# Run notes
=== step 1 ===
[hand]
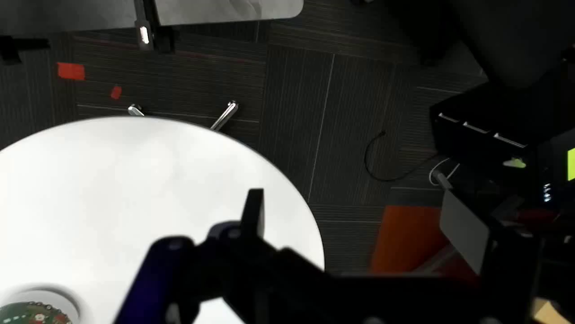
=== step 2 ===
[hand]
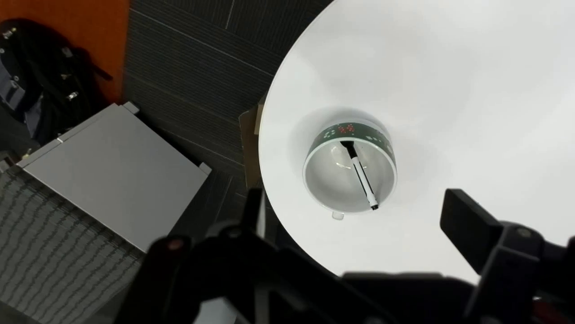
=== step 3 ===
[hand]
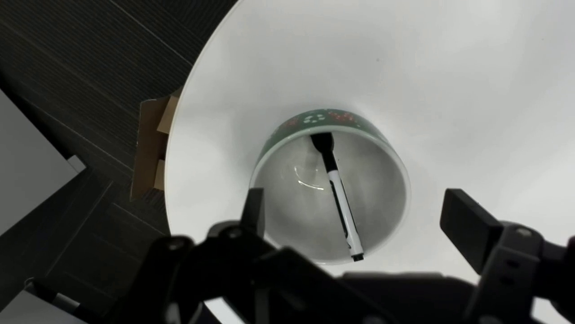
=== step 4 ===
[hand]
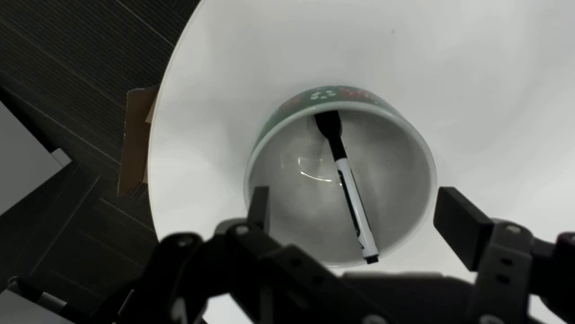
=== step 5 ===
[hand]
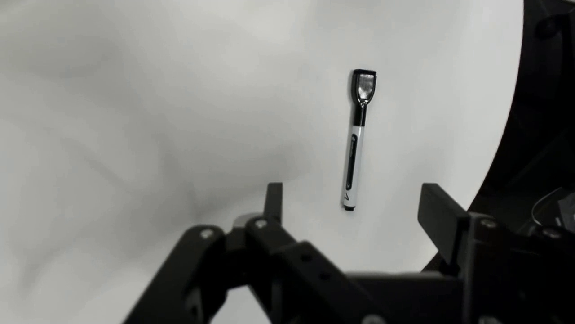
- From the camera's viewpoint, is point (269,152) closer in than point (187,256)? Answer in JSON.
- {"answer": false}
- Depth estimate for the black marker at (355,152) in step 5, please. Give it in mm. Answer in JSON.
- {"answer_mm": 296}
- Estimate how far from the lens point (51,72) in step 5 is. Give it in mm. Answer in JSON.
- {"answer_mm": 242}
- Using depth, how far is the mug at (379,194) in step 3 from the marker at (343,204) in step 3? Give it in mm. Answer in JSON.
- {"answer_mm": 41}
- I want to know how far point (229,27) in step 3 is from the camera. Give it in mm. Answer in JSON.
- {"answer_mm": 278}
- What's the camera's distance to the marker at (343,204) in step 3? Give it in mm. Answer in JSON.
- {"answer_mm": 273}
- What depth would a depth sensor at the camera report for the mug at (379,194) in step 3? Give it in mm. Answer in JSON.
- {"answer_mm": 292}
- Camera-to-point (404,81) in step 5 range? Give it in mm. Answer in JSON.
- {"answer_mm": 293}
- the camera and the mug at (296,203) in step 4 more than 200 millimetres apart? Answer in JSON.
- {"answer": true}
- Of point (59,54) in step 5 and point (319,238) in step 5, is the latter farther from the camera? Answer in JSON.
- {"answer": true}
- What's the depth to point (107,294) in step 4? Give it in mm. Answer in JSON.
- {"answer_mm": 1381}
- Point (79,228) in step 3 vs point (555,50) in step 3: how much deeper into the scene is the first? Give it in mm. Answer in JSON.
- {"answer_mm": 1006}
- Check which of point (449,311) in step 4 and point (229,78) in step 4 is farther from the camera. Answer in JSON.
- {"answer": "point (229,78) in step 4"}
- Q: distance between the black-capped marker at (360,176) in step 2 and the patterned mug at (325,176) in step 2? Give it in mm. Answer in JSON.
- {"answer_mm": 60}
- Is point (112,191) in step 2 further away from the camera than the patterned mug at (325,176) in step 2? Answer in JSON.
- {"answer": true}
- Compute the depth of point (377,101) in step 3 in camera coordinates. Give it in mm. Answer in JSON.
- {"answer_mm": 302}
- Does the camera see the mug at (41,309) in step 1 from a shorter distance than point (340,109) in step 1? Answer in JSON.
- {"answer": true}
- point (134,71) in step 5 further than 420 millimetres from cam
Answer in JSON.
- {"answer": false}
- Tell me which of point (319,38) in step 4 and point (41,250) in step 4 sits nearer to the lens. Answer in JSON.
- {"answer": "point (319,38) in step 4"}
